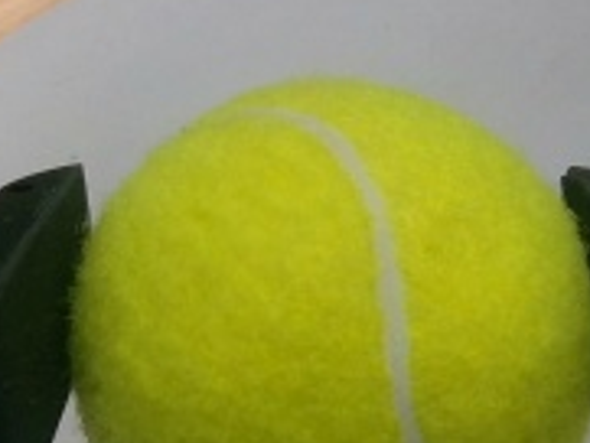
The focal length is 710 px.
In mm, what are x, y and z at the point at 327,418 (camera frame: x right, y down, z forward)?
(4, 21, 75)

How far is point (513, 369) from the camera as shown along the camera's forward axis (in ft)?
0.261

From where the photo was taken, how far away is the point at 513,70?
32.0 centimetres

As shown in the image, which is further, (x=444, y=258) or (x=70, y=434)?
(x=70, y=434)

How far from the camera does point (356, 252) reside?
0.260 feet

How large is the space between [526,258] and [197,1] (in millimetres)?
282

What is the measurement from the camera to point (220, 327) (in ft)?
0.257

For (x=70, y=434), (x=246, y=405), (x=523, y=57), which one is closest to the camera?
(x=246, y=405)

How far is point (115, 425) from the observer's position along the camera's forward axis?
8.5 centimetres

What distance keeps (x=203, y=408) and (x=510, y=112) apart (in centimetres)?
26.3

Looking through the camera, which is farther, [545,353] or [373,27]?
[373,27]

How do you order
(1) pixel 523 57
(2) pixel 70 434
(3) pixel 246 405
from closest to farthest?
1. (3) pixel 246 405
2. (2) pixel 70 434
3. (1) pixel 523 57

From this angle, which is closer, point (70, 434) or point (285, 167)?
point (285, 167)

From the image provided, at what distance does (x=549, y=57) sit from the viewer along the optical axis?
324 millimetres

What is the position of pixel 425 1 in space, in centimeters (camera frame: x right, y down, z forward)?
(6.0, -10.1, 33.7)

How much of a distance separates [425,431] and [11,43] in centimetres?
30.6

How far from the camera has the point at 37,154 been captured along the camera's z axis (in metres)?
0.298

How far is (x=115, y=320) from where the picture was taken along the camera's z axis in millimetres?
87

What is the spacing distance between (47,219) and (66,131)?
0.736 ft

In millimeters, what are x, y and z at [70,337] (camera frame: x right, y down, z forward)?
(-31, 16, 95)

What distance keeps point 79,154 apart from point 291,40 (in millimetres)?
107

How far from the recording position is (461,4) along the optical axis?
1.104ft
